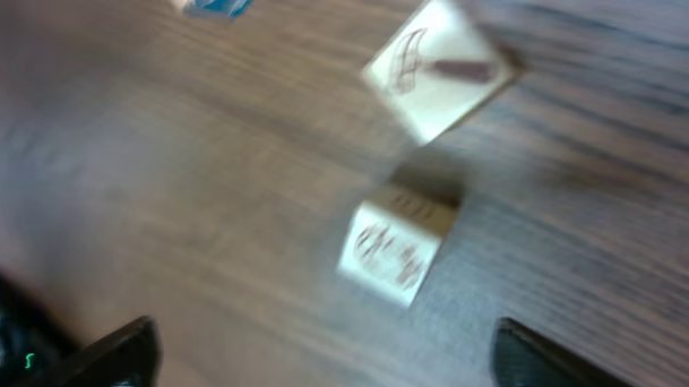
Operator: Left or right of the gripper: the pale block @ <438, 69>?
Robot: Right, no doubt.
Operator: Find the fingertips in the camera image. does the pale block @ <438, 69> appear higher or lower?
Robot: In the camera image, the pale block @ <438, 69> appears higher than the fingertips.
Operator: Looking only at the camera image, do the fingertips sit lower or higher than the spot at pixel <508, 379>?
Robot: In the camera image, the fingertips appear higher than the spot at pixel <508, 379>.
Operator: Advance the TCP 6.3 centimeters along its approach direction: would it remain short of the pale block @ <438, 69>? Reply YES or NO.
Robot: NO
